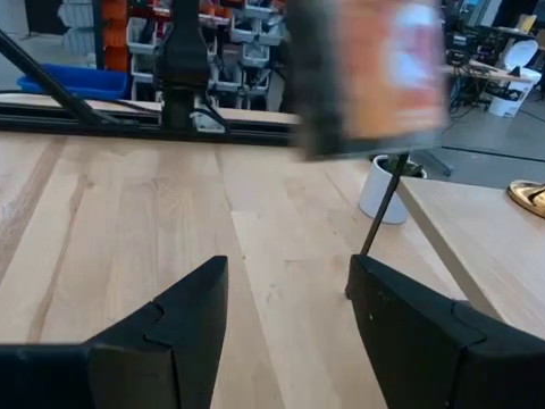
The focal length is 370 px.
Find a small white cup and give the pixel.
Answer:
(374, 194)

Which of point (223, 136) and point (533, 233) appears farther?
point (223, 136)

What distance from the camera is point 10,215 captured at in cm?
40.0

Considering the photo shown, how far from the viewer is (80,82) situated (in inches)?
82.92

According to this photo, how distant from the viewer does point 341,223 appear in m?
0.515

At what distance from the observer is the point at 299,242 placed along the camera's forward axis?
1.507 feet

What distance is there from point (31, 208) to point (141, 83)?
1944 mm

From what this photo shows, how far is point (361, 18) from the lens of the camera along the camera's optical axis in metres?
0.161

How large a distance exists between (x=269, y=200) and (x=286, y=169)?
0.108m

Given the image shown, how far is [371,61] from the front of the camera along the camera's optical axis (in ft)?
0.533

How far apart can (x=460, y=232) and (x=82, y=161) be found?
494 millimetres

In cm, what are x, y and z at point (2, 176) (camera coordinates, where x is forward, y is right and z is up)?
(45.6, -35.1, 3.6)

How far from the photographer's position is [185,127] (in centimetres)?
63.7

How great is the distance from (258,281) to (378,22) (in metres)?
0.285

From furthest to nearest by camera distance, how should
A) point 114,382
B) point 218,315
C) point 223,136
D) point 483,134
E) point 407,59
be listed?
1. point 483,134
2. point 223,136
3. point 407,59
4. point 218,315
5. point 114,382

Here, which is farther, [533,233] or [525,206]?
[525,206]

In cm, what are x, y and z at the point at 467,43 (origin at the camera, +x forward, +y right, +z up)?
(264.6, 136.5, 113.1)

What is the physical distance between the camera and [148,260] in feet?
1.257
